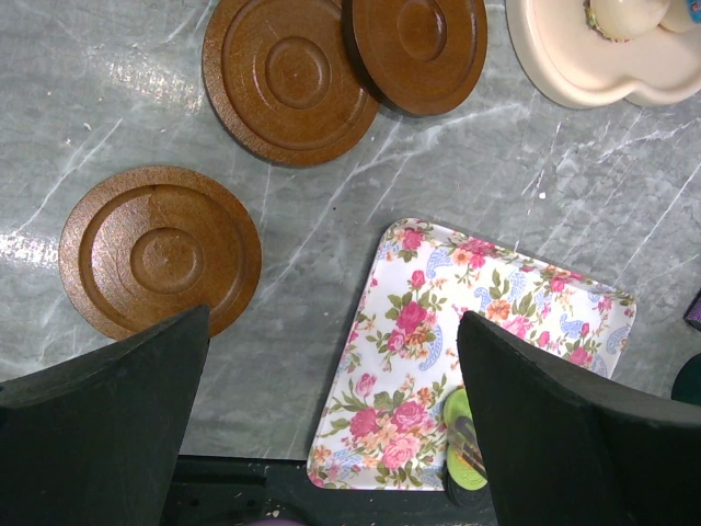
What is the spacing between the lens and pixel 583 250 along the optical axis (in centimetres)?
39.4

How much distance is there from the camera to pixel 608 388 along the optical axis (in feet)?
0.265

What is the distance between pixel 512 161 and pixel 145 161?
266mm

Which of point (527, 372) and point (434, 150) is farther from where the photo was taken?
point (434, 150)

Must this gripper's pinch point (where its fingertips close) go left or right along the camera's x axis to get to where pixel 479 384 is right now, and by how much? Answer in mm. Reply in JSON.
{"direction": "right", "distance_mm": 44}

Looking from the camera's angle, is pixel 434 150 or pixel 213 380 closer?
pixel 213 380

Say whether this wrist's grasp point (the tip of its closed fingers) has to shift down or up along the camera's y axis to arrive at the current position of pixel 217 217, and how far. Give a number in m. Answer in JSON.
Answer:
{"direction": "up", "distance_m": 0.047}

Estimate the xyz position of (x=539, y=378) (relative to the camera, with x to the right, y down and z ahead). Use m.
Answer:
(0.039, 0.023, 0.086)

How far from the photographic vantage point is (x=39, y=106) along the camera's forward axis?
0.219 m

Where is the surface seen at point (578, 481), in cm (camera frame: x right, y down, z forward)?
(3.8, 3.6, 7.1)

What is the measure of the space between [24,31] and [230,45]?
0.323ft

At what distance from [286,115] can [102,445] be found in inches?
8.44

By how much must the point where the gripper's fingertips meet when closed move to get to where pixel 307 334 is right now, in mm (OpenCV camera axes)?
(-24, 32, 158)

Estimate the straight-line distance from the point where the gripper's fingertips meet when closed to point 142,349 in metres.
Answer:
0.064

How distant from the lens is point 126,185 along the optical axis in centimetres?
23.3

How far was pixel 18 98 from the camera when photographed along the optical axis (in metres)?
0.215

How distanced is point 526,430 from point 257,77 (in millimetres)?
231

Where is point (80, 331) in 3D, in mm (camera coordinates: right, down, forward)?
(-158, 39, 250)

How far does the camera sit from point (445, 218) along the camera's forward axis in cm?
32.9

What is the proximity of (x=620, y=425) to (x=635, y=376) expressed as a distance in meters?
0.508

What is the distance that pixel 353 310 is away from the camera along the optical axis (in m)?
0.317

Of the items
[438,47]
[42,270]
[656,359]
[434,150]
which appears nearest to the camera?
[42,270]

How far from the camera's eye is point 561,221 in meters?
0.376

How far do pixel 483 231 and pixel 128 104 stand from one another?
26.3 cm

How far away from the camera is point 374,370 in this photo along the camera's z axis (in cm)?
33.1

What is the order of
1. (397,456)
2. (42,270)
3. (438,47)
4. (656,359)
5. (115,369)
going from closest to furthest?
1. (115,369)
2. (42,270)
3. (438,47)
4. (397,456)
5. (656,359)
